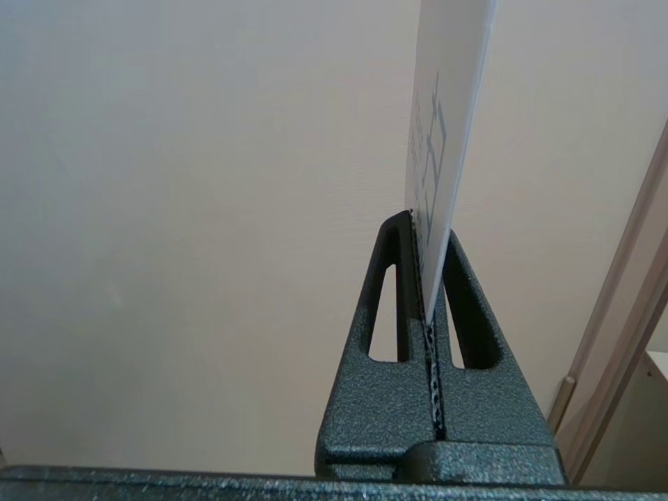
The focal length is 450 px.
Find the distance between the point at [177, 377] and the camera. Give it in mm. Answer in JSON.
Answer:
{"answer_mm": 692}
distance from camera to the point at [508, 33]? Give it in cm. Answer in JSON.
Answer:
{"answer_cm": 41.7}
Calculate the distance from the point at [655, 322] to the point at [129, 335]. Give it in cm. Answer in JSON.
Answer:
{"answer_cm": 69.8}
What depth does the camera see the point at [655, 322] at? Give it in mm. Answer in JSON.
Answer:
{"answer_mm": 505}
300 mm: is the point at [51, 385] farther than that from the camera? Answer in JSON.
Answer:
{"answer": true}
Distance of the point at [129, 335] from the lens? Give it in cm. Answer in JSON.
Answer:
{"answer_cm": 66.4}
